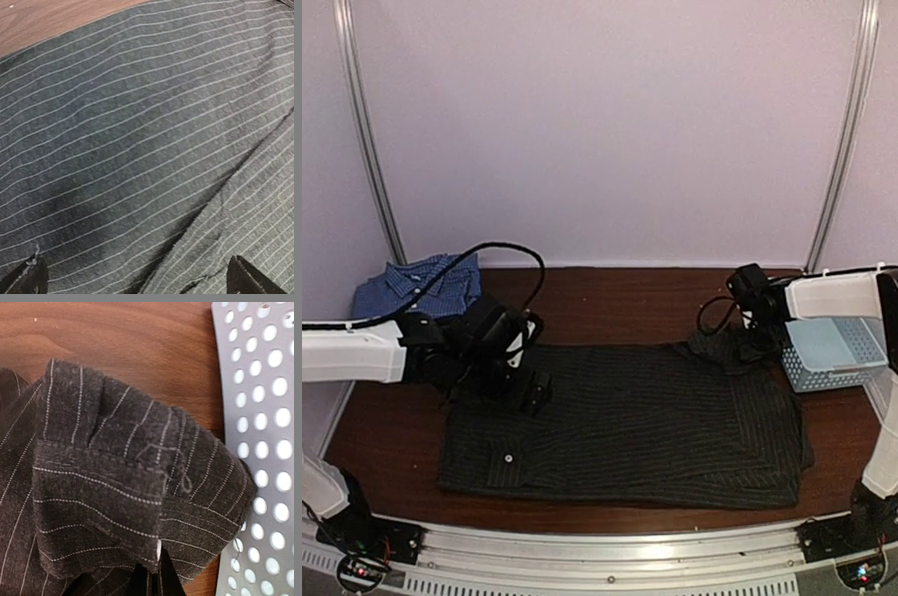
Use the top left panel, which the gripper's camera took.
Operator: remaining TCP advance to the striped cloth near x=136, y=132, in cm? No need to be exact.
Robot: 12 cm.
